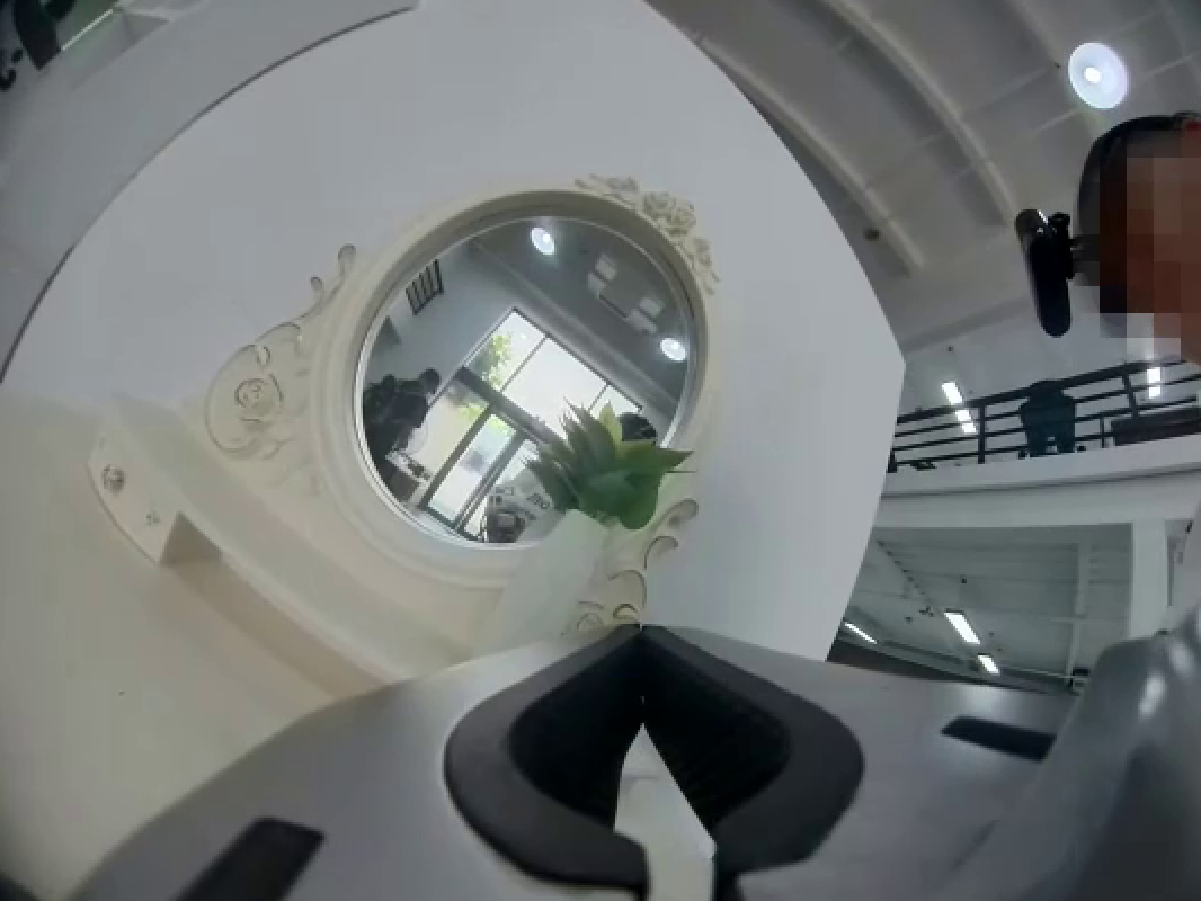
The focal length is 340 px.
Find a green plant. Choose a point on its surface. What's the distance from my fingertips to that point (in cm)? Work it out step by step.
Where the fingertips would meet: at (666, 618), depth ≈ 11.0 cm
Green plant: at (600, 476), depth ≈ 32.9 cm
Ahead = object depth − fingertip depth = 32.9 − 11.0 = 21.9 cm
Right of the fingertips ≈ -4.9 cm
Down from the fingertips ≈ -4.0 cm
Straight-line distance = √(ahead² + right² + down²) = √(21.9² + (-4.9)² + (-4.0)²) = 22.8 cm
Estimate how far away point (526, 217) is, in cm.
45.6
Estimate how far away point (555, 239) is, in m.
0.480
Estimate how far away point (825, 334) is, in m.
0.724
